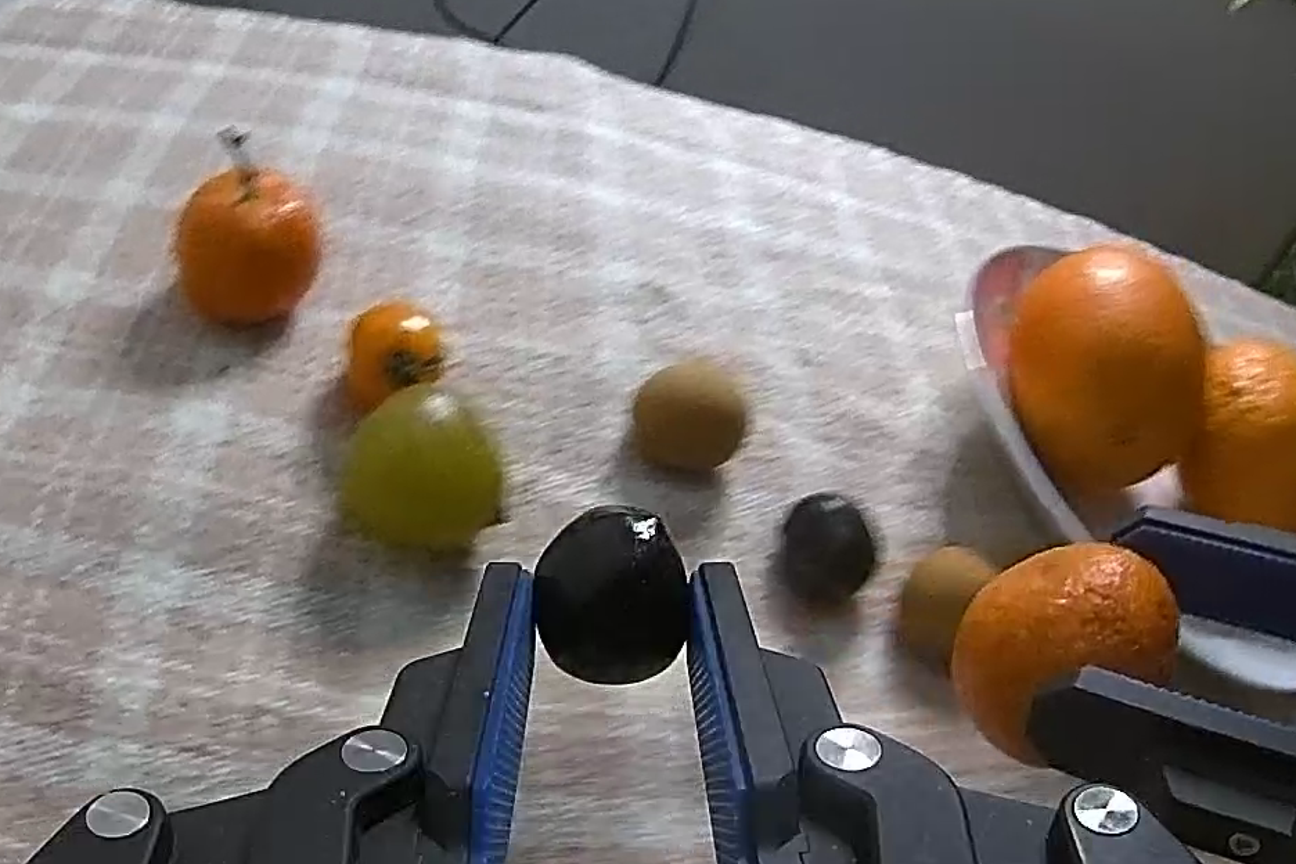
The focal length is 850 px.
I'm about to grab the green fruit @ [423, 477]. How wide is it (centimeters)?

I'd estimate 3.0 cm.

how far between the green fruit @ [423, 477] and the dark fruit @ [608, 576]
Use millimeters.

Roughly 52 mm in a straight line.

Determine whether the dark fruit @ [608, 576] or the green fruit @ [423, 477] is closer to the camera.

That's the dark fruit.

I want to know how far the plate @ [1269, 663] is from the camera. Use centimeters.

It's about 17.0 cm away.

